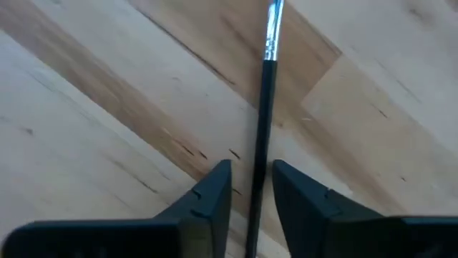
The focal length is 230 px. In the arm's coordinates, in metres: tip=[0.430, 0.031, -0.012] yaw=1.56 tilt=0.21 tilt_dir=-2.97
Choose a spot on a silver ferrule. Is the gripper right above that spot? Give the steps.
Silver ferrule: at (273, 32)
Spot straight below the gripper: (255, 168)
Error right in the image ≈ 0.005 m
Error up in the image ≈ 0.061 m
Image right, in the arm's axes = (cos(yaw), sin(yaw)) = (cos(1.56), sin(1.56)) = (0.011, 1.000)
Image up, in the arm's axes = (-sin(yaw), cos(yaw)) = (-1.000, 0.011)
Move = error right × image right + error up × image up = 0.005 × (0.011, 1.000) + 0.061 × (-1.000, 0.011) = (-0.061, 0.006) m
New position = tip + move = (0.430, 0.031) + (-0.061, 0.006) = (0.369, 0.037) m
Length of the move = √((-0.061)² + 0.006²) = 0.061 m
Lined up (within 0.02 m)? 0.061 ≥ 0.02, so no
